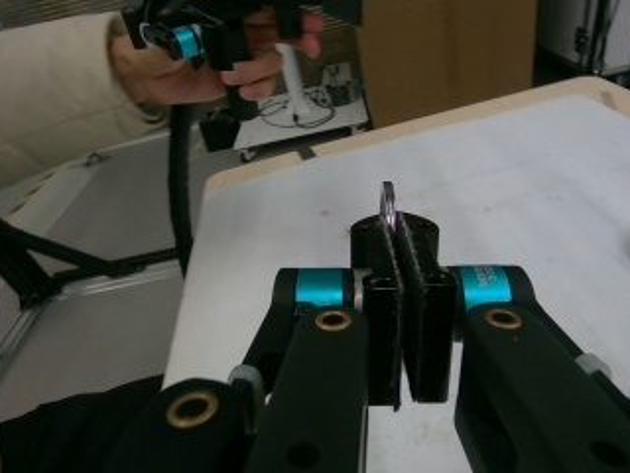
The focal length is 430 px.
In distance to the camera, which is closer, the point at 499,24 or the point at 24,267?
the point at 24,267

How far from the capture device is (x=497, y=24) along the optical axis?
6.332 ft

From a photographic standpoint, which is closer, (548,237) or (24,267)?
(548,237)

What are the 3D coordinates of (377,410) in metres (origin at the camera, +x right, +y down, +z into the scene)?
(0.039, 0.108, 0.263)

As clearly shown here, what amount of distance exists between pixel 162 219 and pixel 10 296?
71.6 cm

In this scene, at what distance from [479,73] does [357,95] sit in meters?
0.973

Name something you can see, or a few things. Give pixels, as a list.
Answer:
- ring (386,200)

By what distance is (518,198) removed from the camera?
0.395 metres

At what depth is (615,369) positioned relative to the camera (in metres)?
0.242

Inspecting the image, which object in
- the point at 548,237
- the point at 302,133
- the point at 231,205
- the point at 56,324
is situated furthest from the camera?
the point at 302,133

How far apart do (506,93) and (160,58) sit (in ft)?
7.291

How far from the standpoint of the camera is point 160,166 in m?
2.921

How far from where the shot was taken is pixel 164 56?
322mm

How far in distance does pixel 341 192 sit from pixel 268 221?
0.289 feet

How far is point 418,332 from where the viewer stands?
0.257ft

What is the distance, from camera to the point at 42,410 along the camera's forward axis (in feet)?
1.575

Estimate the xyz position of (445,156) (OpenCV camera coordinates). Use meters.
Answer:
(0.154, -0.093, 0.491)

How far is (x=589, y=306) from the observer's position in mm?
280
